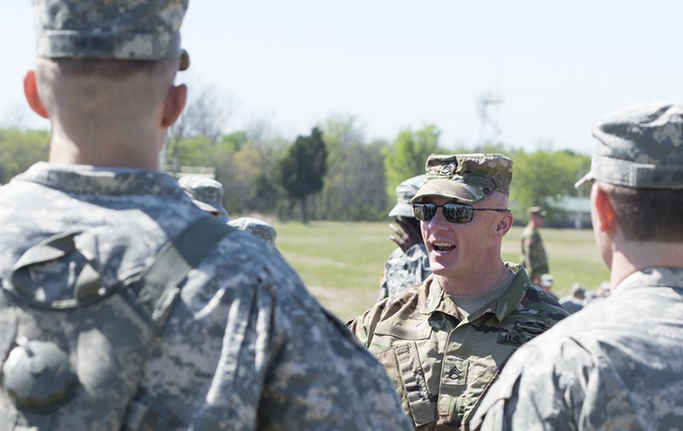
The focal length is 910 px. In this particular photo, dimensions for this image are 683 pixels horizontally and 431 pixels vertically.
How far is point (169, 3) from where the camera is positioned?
85.8 inches

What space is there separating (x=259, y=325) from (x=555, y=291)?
24.3 m

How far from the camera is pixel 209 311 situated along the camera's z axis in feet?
6.64

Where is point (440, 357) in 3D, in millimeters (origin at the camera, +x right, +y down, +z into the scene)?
(473, 674, 4336)

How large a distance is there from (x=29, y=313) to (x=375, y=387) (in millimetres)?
805

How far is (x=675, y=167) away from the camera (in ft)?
8.16

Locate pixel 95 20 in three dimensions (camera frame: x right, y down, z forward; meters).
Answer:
(-0.57, -0.45, 2.11)

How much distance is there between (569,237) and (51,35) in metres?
61.0

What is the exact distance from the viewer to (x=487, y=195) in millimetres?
4723

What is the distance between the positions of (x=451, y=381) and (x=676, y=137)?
6.66ft

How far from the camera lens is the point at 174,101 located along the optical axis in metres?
2.22

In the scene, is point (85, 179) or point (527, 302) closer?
point (85, 179)

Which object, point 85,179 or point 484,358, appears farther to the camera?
point 484,358

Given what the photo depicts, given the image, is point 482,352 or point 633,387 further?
point 482,352

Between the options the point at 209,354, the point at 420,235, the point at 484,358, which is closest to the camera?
the point at 209,354

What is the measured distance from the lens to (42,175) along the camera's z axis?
2.17 meters

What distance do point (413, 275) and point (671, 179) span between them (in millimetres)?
4422

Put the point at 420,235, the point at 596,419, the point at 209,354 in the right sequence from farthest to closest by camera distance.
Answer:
the point at 420,235
the point at 596,419
the point at 209,354

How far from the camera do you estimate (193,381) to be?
200 centimetres

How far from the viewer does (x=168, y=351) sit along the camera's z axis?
6.60ft

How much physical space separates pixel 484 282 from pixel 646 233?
2.11 m

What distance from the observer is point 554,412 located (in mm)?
2402

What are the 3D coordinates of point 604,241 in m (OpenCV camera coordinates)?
(0.75, 0.08, 2.58)
